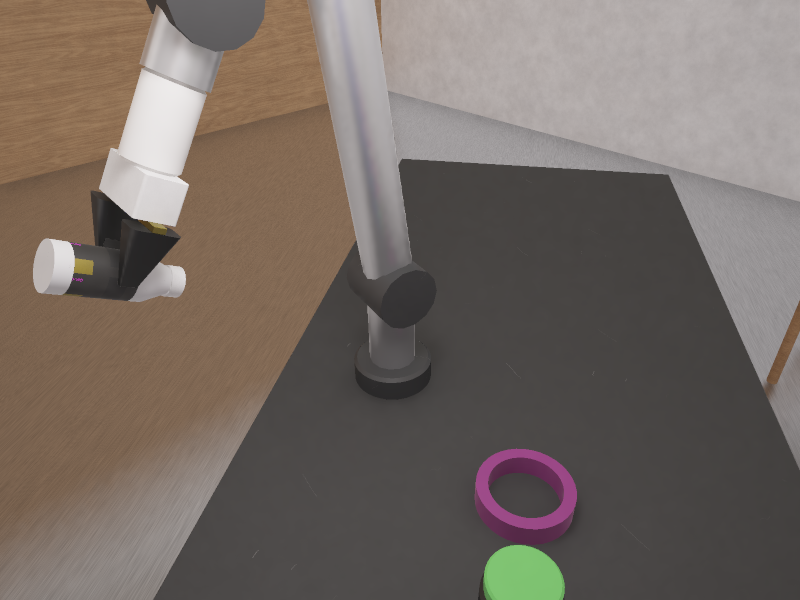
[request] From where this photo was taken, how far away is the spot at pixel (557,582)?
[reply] 44.0 cm
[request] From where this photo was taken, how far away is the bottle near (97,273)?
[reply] 50.2 cm
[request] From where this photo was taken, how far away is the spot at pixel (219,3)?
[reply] 45.5 cm
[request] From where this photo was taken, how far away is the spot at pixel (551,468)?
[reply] 63.0 cm
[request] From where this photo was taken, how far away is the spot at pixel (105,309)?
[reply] 207.6 cm
